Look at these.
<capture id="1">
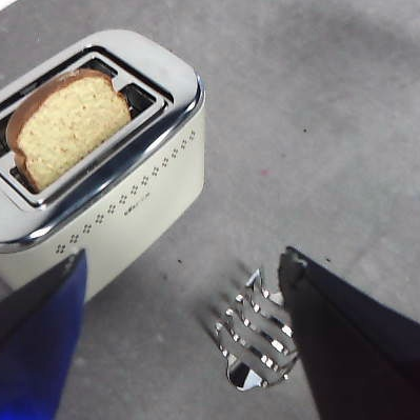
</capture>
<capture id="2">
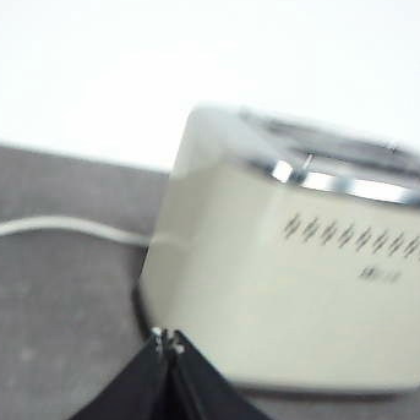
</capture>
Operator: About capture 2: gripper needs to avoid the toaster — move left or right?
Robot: left
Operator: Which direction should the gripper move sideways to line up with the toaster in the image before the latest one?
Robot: left
